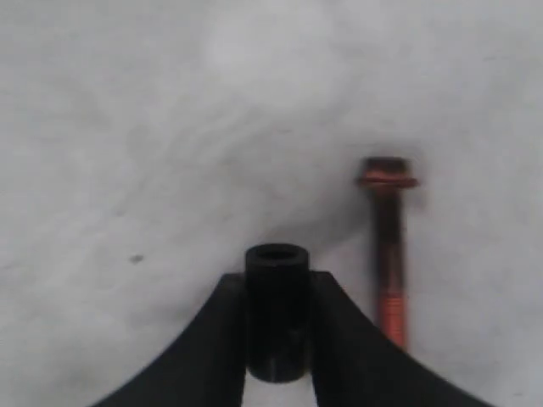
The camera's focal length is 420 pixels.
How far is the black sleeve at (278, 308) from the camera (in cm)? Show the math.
Physical size ≈ 3.6 cm
Edges: (278, 243), (278, 382)
Apparent size = 382 − 243 = 139 px
Depth = focal length × physical size / apparent size = 420 × 3.6 / 139 = 10.9 cm
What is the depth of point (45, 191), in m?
0.135
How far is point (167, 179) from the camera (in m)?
0.141
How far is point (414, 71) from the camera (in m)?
0.157
